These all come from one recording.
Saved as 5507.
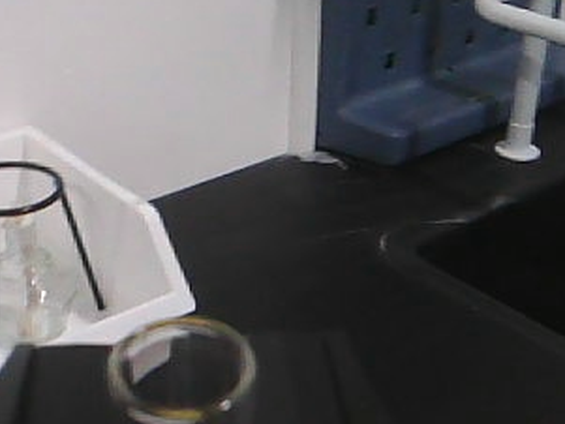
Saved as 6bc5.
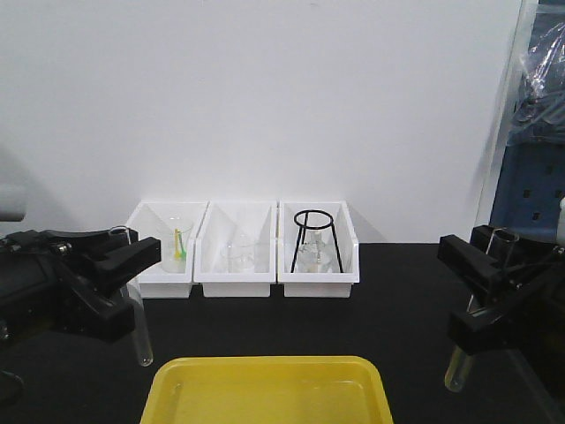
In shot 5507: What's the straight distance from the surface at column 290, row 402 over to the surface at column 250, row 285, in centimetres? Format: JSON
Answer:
{"value_cm": 67.3}
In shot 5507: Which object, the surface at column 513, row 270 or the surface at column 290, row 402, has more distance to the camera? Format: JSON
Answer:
{"value": "surface at column 513, row 270"}
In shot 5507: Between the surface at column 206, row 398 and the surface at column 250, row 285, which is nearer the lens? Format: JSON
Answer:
{"value": "surface at column 206, row 398"}
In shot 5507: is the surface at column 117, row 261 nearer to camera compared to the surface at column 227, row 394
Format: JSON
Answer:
{"value": false}
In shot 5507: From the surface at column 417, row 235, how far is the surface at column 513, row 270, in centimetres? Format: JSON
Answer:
{"value_cm": 16.5}
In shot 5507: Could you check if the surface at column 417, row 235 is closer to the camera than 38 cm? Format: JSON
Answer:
{"value": false}
